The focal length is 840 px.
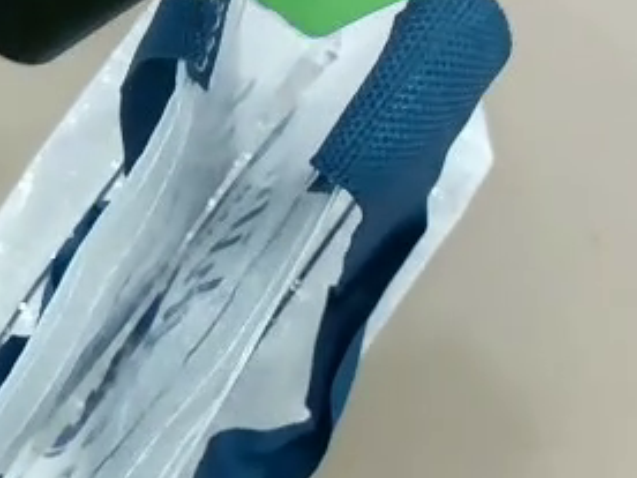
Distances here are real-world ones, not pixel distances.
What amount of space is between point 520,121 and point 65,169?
204 mm

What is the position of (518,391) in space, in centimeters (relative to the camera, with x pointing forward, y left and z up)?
(34.1, -8.5, -6.1)

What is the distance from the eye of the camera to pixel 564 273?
1.122 feet

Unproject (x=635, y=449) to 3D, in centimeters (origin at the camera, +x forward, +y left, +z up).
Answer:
(33.7, -14.1, -8.5)

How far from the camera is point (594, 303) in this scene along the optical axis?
1.118 ft

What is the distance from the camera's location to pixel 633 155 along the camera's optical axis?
13.51 inches

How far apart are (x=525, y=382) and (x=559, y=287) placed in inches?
1.65

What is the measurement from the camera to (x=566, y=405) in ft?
1.115

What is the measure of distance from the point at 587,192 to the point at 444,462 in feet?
0.424

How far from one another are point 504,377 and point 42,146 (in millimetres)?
232

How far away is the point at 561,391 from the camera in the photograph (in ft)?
1.116

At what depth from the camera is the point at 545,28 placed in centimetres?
34.8

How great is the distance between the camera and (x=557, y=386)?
1.116 ft

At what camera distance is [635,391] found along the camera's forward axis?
0.339 meters

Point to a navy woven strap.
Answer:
[409,77]
